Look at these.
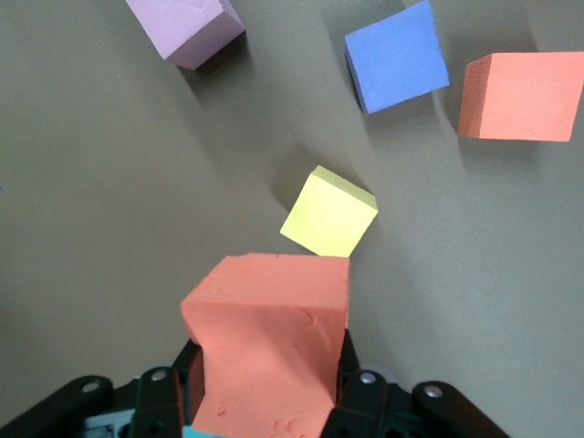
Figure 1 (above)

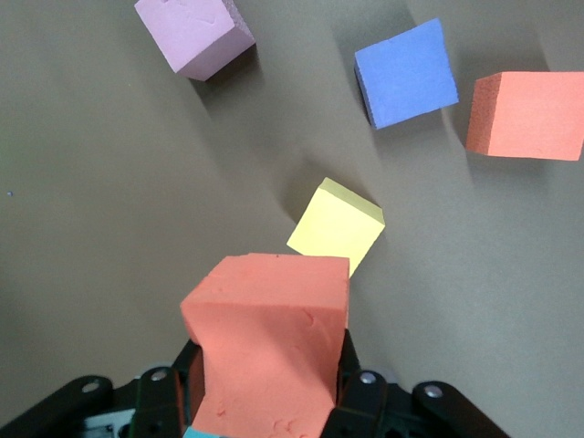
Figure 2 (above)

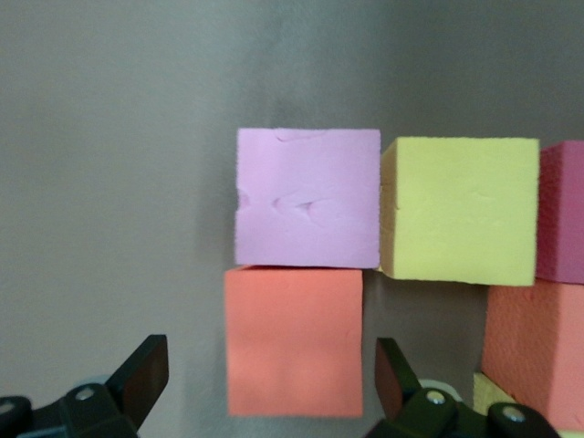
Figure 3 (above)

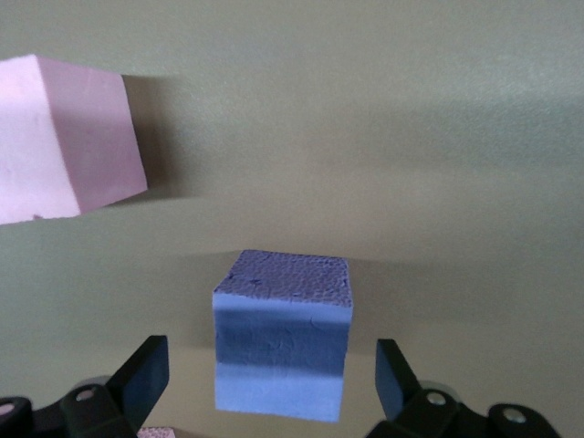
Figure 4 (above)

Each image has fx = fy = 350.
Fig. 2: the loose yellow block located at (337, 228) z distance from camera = 0.299 metres
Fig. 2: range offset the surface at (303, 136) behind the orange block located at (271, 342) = 0.212 metres
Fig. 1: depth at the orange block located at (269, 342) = 0.126 metres
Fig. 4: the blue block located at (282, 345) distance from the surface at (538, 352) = 0.161 metres
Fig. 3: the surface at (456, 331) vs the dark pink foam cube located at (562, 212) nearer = the dark pink foam cube located at (562, 212)
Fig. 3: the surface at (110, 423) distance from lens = 0.085 metres
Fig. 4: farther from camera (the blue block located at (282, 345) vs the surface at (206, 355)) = the surface at (206, 355)
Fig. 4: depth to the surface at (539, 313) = 0.202 metres
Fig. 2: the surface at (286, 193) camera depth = 0.360 metres
